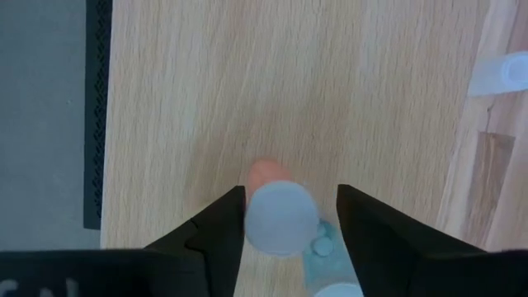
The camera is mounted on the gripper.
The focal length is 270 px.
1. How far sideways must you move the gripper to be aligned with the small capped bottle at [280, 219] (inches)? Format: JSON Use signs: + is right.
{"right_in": -0.2}
